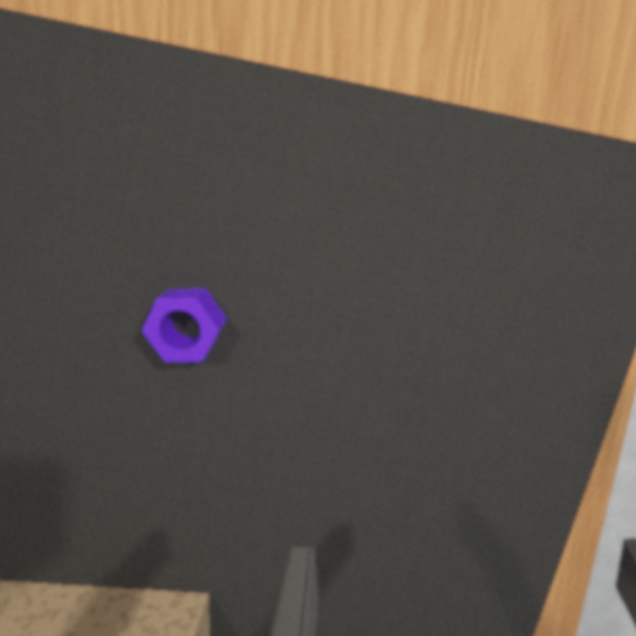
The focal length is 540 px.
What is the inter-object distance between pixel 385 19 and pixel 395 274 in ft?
0.306

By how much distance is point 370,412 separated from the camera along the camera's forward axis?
23.2cm

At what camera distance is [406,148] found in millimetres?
197

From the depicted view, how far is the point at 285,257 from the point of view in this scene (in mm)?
214

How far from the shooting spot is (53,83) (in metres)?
0.201

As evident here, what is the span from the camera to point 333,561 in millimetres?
258

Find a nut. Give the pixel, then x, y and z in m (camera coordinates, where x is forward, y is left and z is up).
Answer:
[170, 336], at (0.221, 0.058, -0.007)

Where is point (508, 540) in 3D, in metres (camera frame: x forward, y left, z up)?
(0.246, -0.088, -0.101)

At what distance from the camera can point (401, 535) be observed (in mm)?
250

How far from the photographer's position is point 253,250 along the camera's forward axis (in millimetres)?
214

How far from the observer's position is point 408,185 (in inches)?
7.91

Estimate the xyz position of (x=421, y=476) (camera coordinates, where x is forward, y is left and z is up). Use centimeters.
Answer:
(24.0, -4.7, -7.0)
